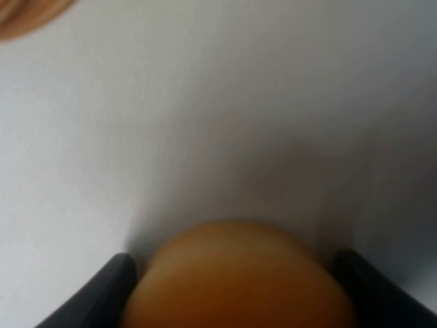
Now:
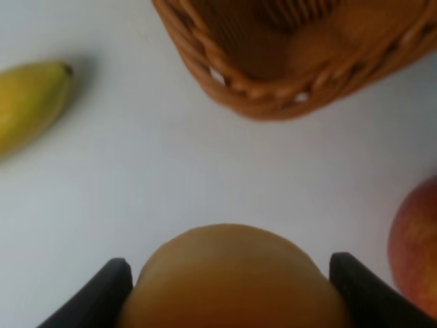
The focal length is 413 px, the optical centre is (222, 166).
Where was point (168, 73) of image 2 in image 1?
out of view
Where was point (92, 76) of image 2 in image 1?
out of view
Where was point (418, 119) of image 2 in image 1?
out of view
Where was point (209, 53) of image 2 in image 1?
out of view
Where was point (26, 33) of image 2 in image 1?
out of view
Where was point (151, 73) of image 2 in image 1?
out of view
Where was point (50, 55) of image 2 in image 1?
out of view
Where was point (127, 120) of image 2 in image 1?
out of view
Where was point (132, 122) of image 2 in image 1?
out of view
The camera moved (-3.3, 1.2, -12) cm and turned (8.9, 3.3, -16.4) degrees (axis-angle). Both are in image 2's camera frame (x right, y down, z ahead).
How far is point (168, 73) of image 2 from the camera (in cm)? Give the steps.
In image 1: out of view, so can't triangulate
Depth ≈ 21.8 cm
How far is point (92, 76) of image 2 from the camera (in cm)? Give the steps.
In image 1: out of view, so can't triangulate
Depth ≈ 22.2 cm
